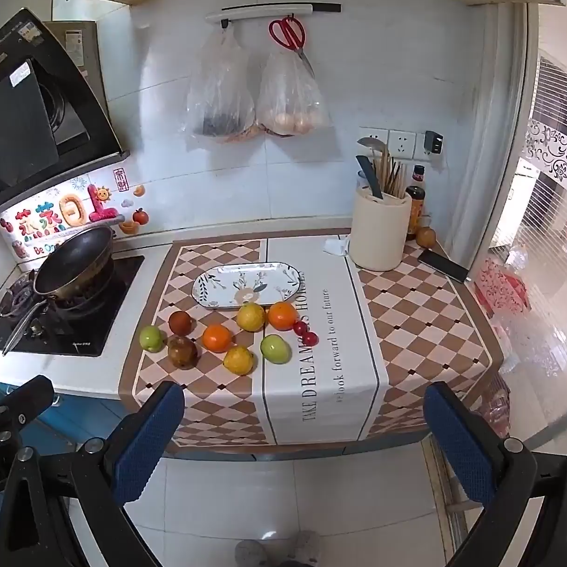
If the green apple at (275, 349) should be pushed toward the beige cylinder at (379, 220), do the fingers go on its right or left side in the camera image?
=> left
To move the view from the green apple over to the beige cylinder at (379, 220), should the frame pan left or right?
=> right
